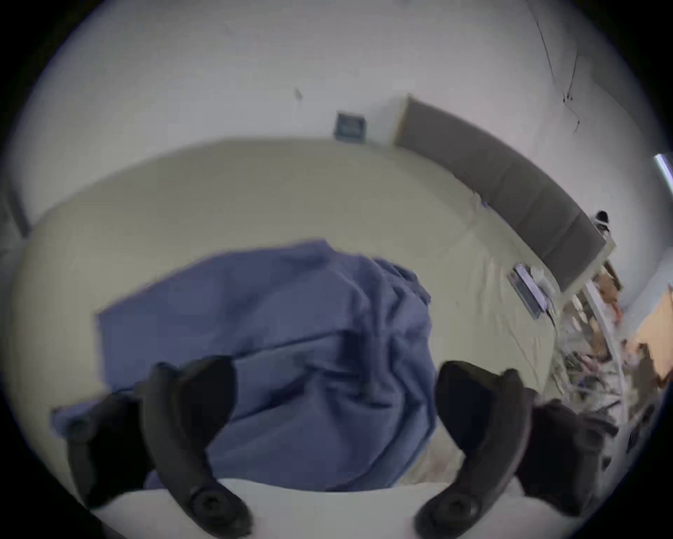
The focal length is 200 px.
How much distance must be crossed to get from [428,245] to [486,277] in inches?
5.93

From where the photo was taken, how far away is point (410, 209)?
40.4 centimetres

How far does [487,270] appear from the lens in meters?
0.346

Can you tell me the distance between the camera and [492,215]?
54.6 centimetres

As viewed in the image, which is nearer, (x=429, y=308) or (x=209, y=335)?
(x=209, y=335)

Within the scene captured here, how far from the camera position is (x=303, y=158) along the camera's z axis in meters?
0.466

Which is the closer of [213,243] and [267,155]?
[213,243]

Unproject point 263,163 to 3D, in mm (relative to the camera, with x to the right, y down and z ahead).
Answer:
(-176, -254, 408)

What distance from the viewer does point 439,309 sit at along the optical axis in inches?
9.97

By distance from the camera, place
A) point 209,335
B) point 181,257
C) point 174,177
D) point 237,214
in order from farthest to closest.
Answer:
point 174,177 > point 237,214 > point 181,257 > point 209,335

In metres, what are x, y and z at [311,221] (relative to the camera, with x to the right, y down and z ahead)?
(-0.039, -0.075, 0.299)

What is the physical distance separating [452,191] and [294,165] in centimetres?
51.1

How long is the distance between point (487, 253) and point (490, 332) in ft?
0.751

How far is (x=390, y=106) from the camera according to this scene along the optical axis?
0.822 meters

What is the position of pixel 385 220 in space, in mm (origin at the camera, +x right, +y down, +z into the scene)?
(87, -90, 348)

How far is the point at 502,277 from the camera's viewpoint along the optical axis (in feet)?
1.150

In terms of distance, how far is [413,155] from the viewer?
757mm

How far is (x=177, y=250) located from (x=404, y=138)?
3.670 ft

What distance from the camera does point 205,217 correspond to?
0.256 meters

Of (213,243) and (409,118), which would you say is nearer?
(213,243)

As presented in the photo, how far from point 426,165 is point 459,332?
0.712 meters

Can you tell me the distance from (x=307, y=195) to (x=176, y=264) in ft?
0.808

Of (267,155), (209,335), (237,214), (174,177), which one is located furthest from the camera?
(267,155)
